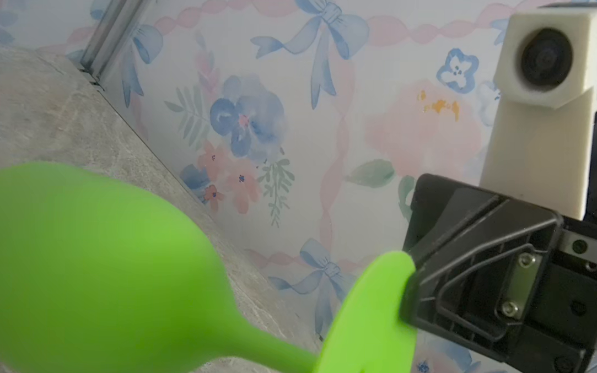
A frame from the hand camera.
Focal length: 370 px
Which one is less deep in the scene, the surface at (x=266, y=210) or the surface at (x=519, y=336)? The surface at (x=519, y=336)
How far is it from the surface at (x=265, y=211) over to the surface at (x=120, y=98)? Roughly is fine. 36 cm
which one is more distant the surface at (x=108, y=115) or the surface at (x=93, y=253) The surface at (x=108, y=115)
